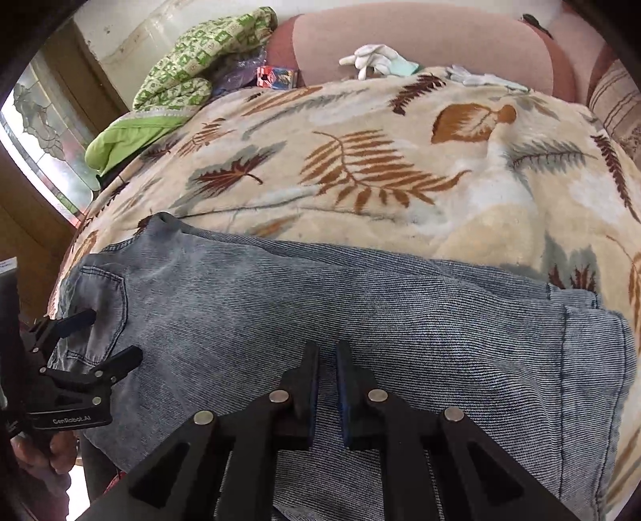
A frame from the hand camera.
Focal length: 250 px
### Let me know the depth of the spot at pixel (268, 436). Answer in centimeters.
6.1 centimeters.

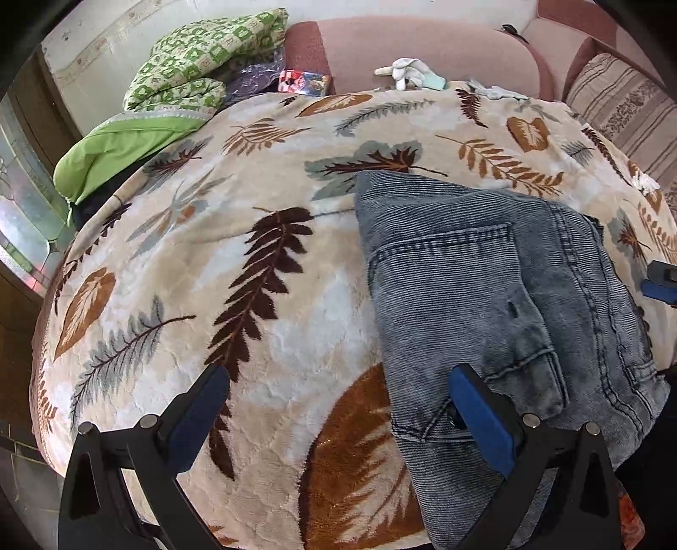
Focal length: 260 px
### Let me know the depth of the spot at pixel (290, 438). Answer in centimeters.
13.7 centimeters.

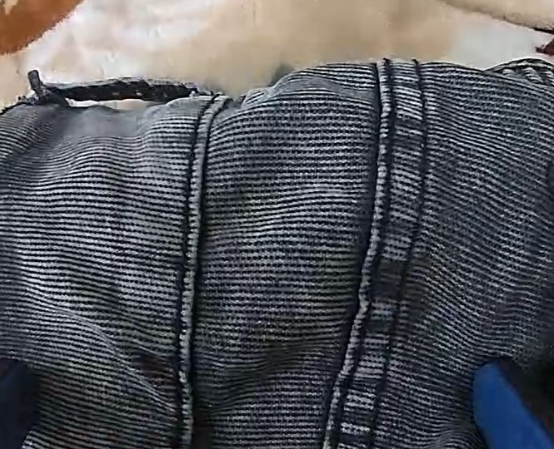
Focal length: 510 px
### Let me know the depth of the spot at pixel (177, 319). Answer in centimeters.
9.7 centimeters.

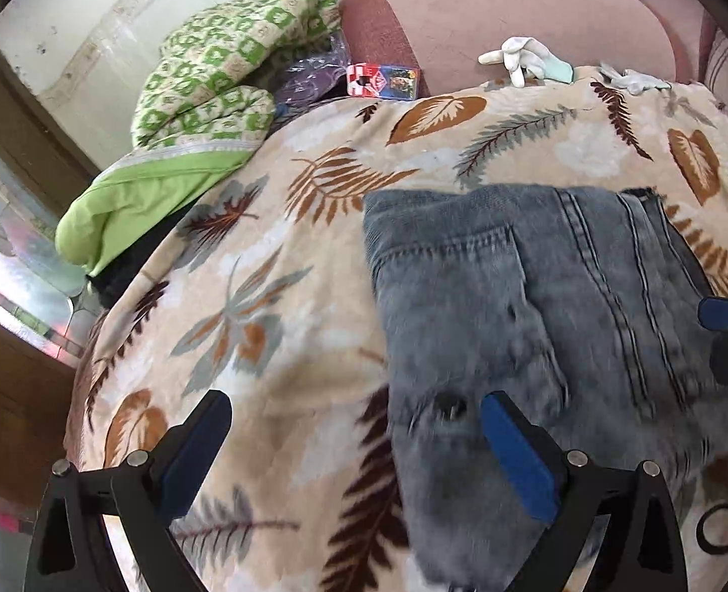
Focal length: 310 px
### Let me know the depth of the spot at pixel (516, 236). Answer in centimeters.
16.2 centimeters.

